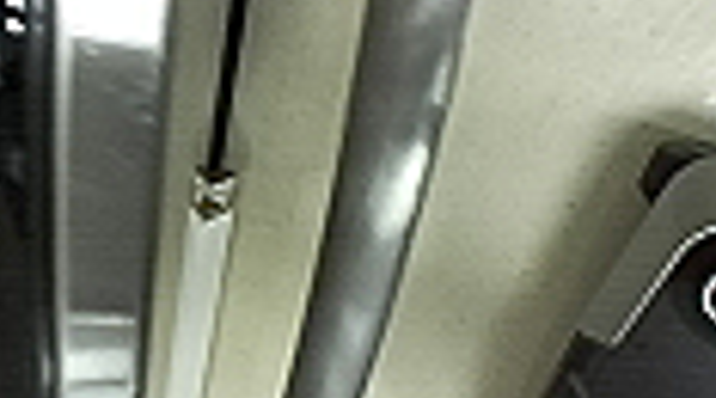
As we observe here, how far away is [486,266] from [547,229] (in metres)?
0.108

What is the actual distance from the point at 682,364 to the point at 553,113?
1.176ft

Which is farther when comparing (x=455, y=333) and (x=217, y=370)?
(x=217, y=370)

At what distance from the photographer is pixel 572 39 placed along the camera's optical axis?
0.653m

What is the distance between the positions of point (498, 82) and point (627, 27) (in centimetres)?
16.6

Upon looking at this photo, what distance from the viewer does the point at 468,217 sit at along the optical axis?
0.778 metres

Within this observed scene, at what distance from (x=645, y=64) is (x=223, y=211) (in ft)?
1.995

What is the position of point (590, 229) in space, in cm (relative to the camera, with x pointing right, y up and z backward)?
(30.4, -4.0, -69.6)

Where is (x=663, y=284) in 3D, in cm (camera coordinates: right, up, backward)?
(24.2, -6.8, -41.5)

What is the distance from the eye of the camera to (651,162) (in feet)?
1.852

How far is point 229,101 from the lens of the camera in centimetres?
89.8

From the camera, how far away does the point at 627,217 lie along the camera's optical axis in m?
0.669

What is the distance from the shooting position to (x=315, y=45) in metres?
0.819

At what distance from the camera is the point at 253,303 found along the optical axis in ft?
3.394

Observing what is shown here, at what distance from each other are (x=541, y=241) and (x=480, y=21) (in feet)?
0.997

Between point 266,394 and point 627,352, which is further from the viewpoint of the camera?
point 266,394

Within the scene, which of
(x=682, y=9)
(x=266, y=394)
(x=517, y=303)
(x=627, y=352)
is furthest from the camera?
(x=266, y=394)

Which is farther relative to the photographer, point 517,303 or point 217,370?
point 217,370

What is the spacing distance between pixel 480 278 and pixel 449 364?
164mm

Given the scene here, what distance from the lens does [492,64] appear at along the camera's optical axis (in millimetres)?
706

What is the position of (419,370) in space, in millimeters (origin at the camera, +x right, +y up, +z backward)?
(101, -280, -894)

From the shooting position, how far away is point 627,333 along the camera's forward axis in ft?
1.450

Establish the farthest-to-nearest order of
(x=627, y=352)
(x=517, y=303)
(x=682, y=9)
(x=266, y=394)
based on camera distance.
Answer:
(x=266, y=394)
(x=517, y=303)
(x=682, y=9)
(x=627, y=352)
